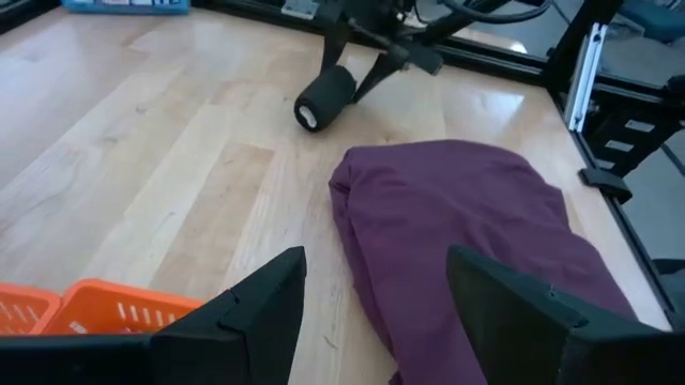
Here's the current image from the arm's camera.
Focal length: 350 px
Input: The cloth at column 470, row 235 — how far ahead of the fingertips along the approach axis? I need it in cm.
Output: approximately 11 cm
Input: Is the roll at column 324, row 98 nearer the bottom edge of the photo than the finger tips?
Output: no
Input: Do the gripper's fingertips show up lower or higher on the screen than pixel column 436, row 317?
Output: higher
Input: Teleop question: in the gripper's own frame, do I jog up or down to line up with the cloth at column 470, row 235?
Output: down
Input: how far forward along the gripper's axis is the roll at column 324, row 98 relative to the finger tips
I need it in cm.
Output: approximately 28 cm
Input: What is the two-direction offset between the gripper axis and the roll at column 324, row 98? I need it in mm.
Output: 33 mm left, 27 mm up
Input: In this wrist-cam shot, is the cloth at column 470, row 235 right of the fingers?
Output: yes
